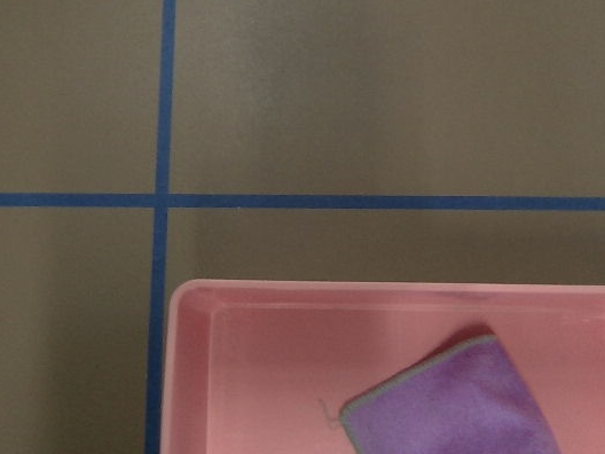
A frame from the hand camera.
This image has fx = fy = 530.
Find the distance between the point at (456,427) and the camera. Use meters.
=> About 0.362 meters.
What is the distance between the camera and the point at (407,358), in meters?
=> About 0.378 meters.
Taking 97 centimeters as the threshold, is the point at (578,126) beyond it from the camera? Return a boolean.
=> False
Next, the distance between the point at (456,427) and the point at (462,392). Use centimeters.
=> About 2.3 centimeters.
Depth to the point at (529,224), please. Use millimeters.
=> About 405 millimeters.
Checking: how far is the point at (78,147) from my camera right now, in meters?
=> About 0.392 meters.
